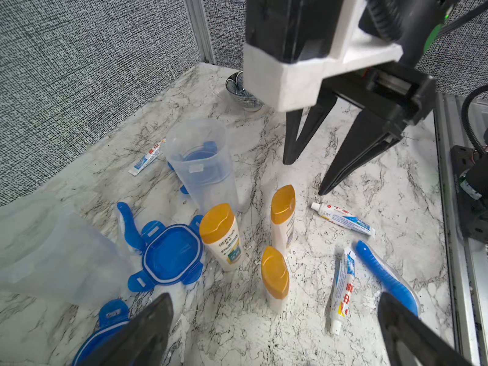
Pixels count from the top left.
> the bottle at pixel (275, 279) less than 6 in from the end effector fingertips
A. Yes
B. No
A.
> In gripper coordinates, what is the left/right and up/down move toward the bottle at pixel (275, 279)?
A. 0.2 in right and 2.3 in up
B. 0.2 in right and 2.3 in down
B.
